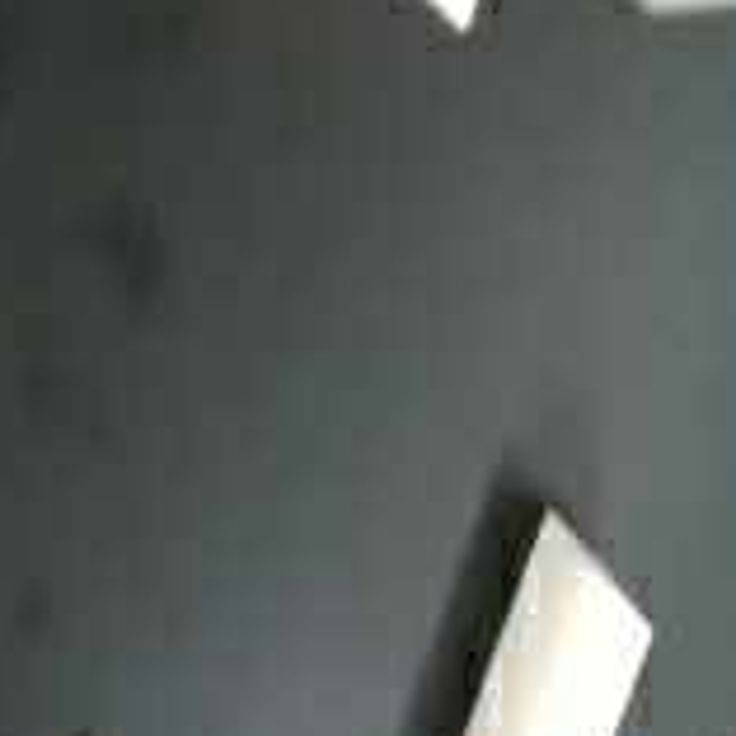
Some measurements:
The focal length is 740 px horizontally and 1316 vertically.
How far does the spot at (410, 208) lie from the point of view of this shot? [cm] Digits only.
20.5
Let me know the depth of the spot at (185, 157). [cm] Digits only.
19.3
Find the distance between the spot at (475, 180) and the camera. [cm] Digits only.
20.8
